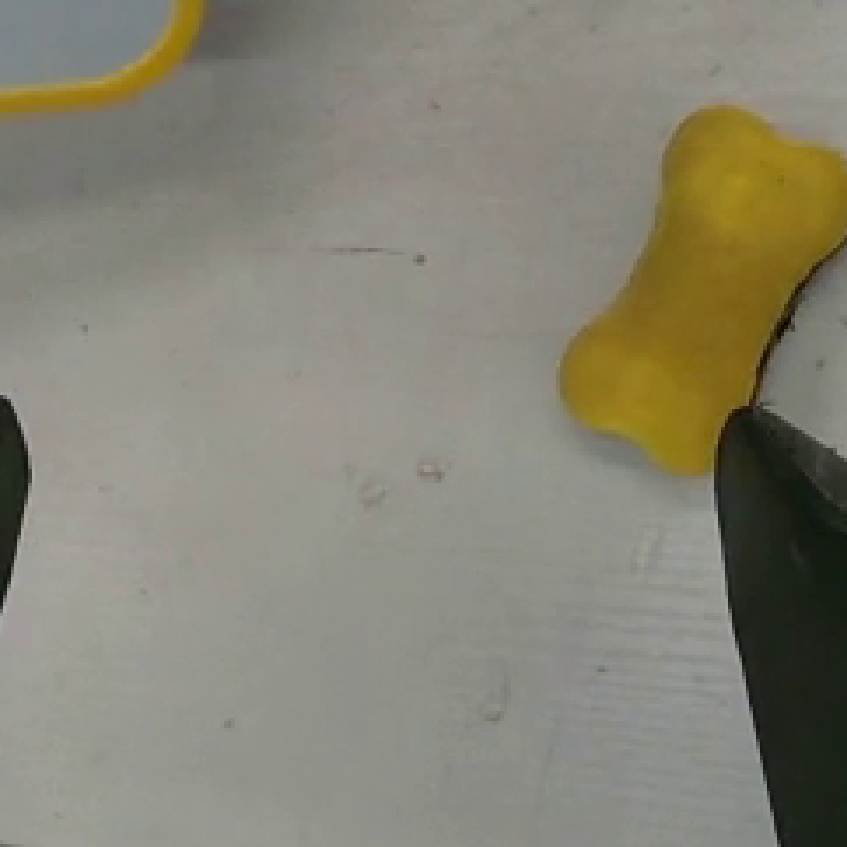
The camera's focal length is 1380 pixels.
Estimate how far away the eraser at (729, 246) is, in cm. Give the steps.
Real size ≈ 6.8 cm
Opposite edges: (632, 442), (784, 138)
Size in the image = √((784 − 632)² + (442 − 138)²) = 340 px
Depth = focal length × real size ÷ size in the image = 1380 × 6.8 ÷ 340 = 27.6 cm
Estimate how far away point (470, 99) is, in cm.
31.4
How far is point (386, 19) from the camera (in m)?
0.32
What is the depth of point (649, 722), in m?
0.30
